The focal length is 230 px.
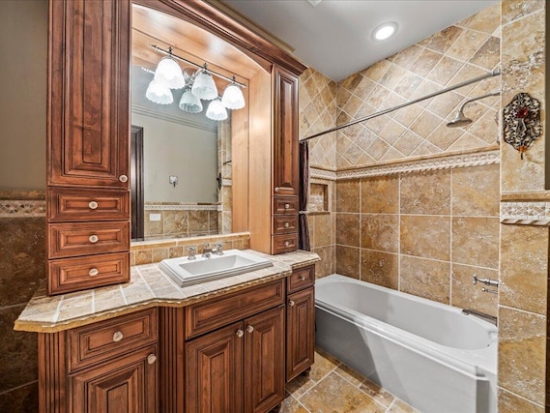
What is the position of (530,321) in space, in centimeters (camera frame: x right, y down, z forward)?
(115, 52, 107)

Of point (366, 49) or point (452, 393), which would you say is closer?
point (452, 393)

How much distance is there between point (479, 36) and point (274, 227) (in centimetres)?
214

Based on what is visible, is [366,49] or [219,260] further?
[366,49]

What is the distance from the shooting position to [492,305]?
5.70 feet

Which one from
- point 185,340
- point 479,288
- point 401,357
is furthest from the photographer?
point 479,288

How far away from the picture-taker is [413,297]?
2080mm

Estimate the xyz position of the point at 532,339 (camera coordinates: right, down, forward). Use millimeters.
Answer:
(1153, 600, 1061)

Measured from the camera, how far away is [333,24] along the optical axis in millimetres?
1839

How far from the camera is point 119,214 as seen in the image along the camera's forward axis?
1.03 metres

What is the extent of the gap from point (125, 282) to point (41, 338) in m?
0.34

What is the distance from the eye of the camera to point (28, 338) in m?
1.00

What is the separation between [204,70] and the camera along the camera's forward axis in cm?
156

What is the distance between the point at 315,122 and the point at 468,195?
4.90ft

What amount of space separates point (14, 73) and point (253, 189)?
4.50 feet

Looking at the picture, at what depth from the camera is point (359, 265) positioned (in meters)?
2.48

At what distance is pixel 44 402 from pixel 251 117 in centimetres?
184

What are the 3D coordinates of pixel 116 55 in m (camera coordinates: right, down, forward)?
(-0.74, -0.70, 1.02)

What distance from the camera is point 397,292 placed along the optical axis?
218 cm

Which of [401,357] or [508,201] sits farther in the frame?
[401,357]

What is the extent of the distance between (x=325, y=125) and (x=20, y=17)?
7.71 ft

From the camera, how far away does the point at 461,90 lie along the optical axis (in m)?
1.85

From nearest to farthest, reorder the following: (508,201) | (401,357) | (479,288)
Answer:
(508,201), (401,357), (479,288)
